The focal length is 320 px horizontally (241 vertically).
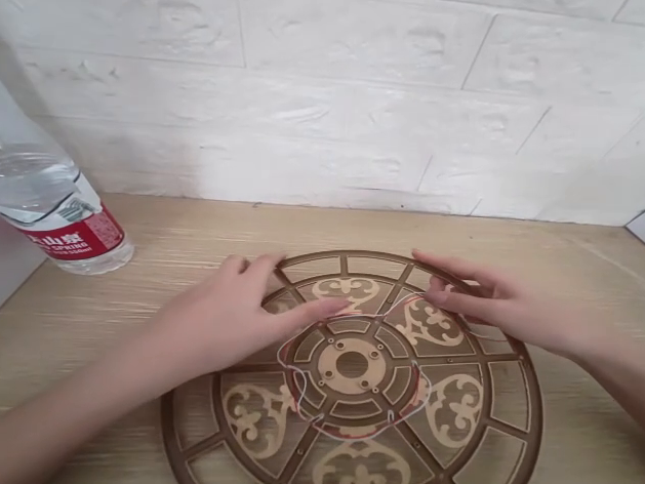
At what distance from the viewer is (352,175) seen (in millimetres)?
400

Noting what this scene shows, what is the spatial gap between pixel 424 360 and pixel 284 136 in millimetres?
316

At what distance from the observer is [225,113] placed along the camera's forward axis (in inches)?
13.22

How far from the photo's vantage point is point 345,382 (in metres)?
0.229

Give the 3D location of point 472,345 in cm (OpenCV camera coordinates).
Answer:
(11.6, 10.6, 24.1)

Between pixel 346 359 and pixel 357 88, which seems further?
pixel 357 88

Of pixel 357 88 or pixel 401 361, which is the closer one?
pixel 401 361

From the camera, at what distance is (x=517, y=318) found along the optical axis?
213 mm

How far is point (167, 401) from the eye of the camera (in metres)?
0.226

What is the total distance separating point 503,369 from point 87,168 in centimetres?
52.9

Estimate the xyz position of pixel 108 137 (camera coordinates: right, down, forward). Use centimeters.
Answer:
(-23.2, -15.1, 37.1)

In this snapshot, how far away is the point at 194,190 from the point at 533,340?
1.385 feet

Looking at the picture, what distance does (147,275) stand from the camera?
12.90 inches

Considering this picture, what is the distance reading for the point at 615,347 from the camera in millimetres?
186

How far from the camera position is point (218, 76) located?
30.3cm

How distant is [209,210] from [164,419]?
0.299 m

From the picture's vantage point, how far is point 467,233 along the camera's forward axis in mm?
414

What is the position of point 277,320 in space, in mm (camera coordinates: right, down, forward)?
(-29, 69, 217)

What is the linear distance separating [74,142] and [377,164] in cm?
34.2

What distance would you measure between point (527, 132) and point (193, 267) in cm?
40.3

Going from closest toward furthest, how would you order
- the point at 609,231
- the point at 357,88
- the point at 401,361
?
the point at 401,361, the point at 357,88, the point at 609,231

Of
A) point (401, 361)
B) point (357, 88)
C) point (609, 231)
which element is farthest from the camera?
point (609, 231)
